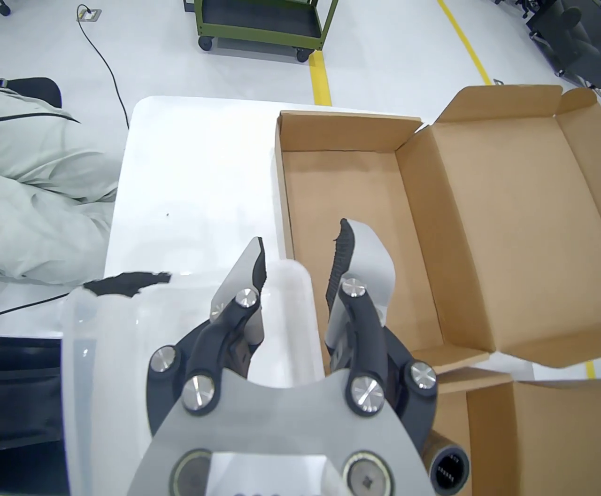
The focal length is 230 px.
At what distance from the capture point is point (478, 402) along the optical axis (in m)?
0.25

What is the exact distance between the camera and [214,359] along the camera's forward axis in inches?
2.58

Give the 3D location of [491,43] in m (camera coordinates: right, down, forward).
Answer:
(1.633, -1.607, 1.639)

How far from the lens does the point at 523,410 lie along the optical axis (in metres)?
0.21

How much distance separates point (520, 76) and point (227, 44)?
2216mm

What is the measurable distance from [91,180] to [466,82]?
80.77 inches

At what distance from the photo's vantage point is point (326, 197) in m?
0.32

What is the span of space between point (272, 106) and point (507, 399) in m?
0.49

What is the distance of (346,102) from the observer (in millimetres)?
1137

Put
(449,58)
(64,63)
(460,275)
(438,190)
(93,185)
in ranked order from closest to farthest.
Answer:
(460,275), (438,190), (93,185), (64,63), (449,58)

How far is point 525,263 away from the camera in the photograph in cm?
25.1

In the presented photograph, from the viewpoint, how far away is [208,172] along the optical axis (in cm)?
31.2

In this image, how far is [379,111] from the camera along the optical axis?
1159 millimetres

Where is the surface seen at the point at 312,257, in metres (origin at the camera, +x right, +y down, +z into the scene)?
(0.022, 0.024, 0.294)

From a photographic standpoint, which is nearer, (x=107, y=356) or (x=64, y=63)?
(x=107, y=356)

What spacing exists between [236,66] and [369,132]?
1.13m

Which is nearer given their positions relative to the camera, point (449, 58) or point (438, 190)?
point (438, 190)
